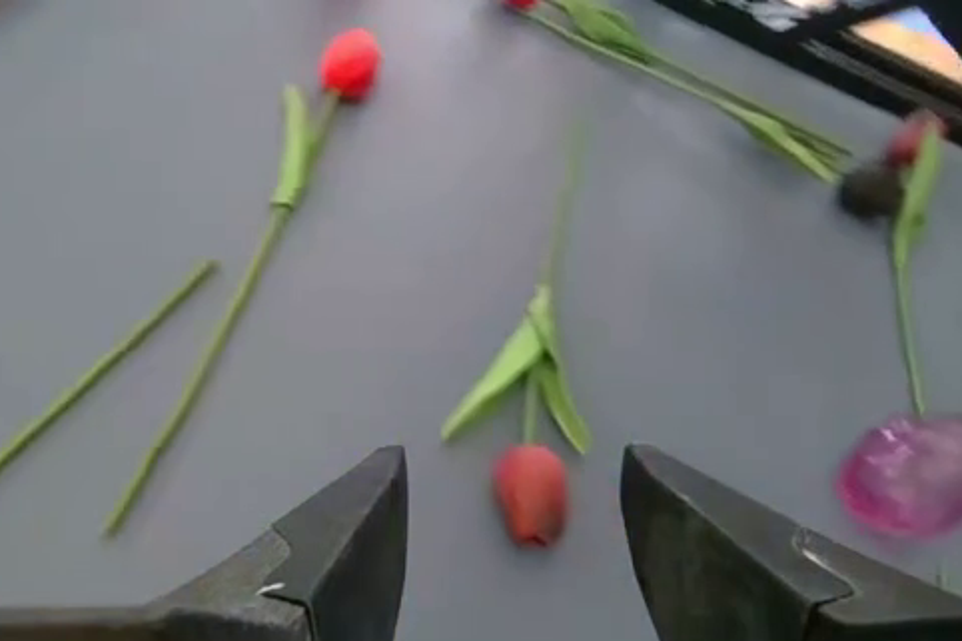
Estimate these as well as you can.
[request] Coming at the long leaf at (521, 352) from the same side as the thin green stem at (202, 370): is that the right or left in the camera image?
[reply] Left.
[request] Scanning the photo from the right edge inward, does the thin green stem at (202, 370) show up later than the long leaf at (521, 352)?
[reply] Yes.
